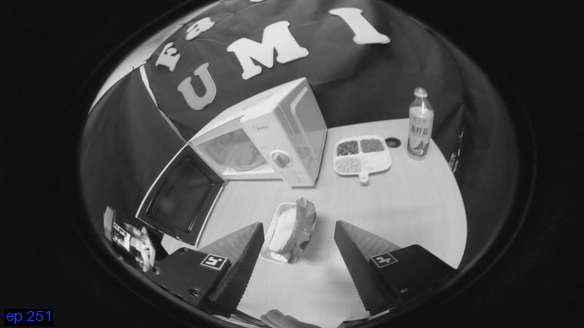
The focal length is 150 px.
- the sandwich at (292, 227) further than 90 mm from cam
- Yes
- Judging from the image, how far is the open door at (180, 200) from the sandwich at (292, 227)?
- 441 mm
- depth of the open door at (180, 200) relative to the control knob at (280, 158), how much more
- 67 mm
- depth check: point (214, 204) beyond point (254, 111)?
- Yes
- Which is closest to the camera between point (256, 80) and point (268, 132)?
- Point (268, 132)
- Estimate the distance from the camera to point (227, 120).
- 309 mm
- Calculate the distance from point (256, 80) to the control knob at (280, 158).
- 516 mm
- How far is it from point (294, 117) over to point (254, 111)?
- 86 mm
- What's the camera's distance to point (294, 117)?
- 297 mm
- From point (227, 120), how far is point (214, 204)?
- 387 mm
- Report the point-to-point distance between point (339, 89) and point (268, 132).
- 443 mm
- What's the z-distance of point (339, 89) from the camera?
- 508 mm
